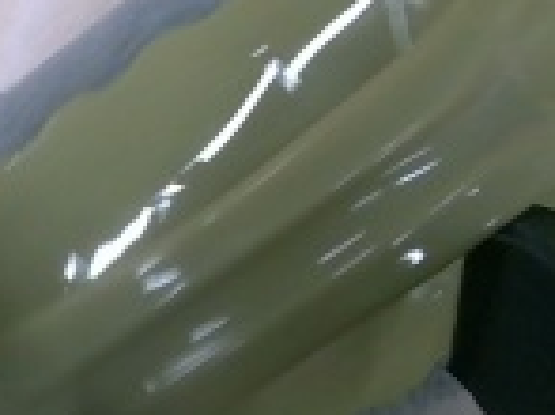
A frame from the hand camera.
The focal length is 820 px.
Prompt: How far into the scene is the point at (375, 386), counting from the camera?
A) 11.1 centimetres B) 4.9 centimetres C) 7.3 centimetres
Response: A

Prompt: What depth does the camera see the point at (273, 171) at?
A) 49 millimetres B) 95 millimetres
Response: B

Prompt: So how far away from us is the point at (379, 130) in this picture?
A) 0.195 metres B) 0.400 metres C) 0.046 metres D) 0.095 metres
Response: D

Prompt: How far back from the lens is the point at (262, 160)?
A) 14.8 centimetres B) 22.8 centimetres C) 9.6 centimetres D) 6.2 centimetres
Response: C

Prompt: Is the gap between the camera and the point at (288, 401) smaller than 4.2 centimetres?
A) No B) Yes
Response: A

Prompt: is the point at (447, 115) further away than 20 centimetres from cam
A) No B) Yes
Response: A

